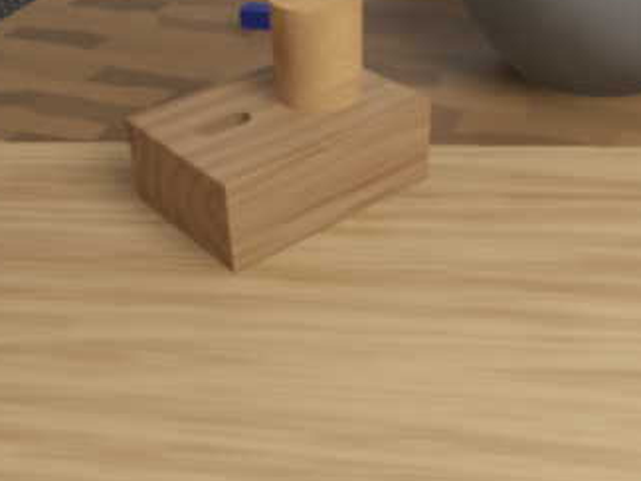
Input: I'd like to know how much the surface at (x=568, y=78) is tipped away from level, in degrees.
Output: roughly 48 deg
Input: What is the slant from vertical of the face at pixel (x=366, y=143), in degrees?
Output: roughly 0 deg
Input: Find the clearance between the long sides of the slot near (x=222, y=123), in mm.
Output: roughly 11 mm
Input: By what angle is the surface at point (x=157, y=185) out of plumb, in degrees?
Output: roughly 0 deg
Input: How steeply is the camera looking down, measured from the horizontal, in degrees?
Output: roughly 35 deg
